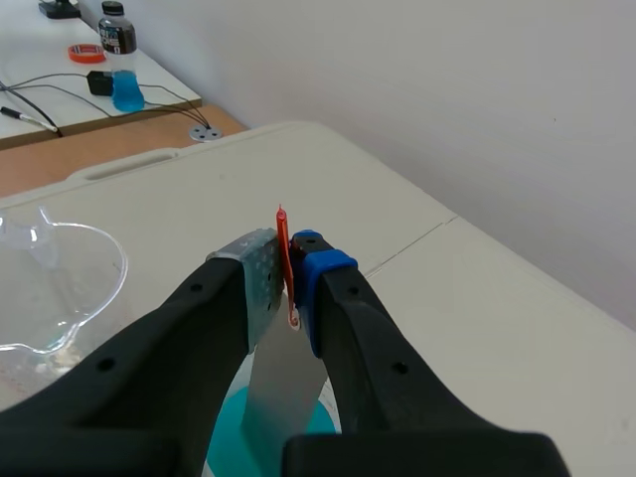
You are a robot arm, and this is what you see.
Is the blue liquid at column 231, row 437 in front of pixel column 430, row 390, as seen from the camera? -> No
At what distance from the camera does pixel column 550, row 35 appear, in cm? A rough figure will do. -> 44 cm
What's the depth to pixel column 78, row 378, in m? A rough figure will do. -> 0.06 m
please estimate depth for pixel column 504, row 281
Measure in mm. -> 407 mm
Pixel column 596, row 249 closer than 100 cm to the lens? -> Yes
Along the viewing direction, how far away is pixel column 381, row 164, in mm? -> 532 mm
